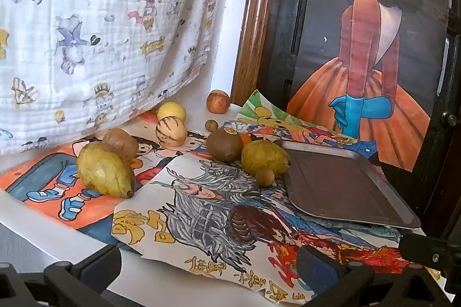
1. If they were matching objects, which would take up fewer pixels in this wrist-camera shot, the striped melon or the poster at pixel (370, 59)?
the poster
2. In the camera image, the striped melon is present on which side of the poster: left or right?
left
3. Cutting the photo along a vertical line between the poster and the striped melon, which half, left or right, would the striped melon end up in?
left
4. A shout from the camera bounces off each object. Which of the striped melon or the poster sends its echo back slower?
the poster
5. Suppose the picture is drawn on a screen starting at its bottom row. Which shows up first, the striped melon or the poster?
the striped melon
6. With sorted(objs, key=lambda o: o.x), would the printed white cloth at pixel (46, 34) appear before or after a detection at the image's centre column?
before
